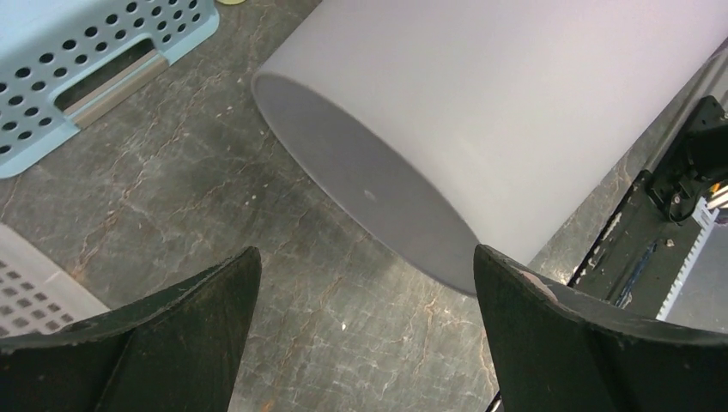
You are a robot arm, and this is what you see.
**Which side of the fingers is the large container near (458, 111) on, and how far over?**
1.5 in right

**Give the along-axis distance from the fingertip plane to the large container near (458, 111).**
1.8 in

